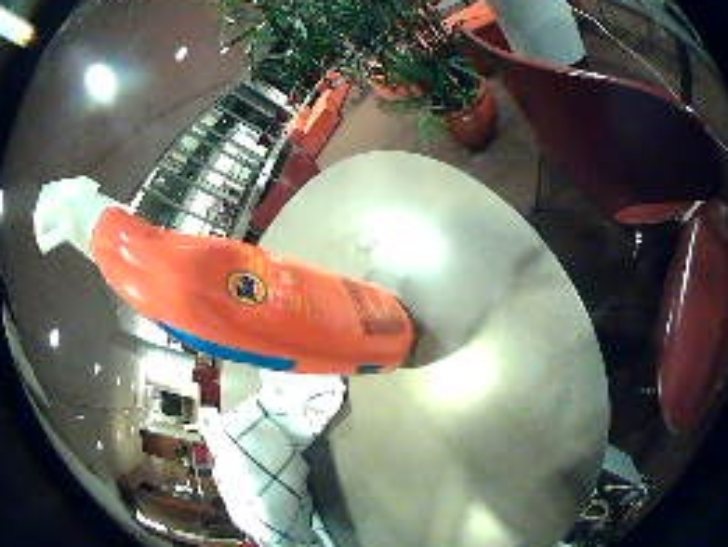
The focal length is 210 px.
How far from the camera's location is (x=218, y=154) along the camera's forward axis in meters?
4.05

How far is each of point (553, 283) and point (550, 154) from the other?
35.1cm

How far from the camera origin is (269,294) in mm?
102

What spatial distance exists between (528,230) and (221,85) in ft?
22.04

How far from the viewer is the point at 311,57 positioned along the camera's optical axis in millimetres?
846

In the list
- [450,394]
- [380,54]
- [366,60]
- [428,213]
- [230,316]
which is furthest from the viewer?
[366,60]

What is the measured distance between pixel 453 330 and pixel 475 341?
20 mm

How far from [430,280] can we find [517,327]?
0.262 ft

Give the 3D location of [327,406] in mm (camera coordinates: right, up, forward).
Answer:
(-39, -140, 204)

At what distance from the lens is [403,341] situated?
154mm

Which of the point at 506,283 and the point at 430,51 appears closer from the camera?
the point at 506,283

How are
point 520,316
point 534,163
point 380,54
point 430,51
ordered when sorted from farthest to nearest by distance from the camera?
point 534,163
point 380,54
point 430,51
point 520,316

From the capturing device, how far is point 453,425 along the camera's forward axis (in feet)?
0.42

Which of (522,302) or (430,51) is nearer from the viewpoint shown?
(522,302)

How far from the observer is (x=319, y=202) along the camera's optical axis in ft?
1.33

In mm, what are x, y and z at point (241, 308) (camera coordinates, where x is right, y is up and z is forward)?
(-55, -17, 88)

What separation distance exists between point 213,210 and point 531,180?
5776 mm

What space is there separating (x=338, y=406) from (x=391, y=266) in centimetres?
15.5

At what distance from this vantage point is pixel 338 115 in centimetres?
355.4

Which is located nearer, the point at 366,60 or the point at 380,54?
the point at 380,54

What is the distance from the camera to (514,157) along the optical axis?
0.88 meters

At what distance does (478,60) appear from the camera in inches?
33.03

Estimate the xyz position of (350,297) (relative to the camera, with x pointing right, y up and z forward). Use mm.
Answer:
(-10, -16, 145)
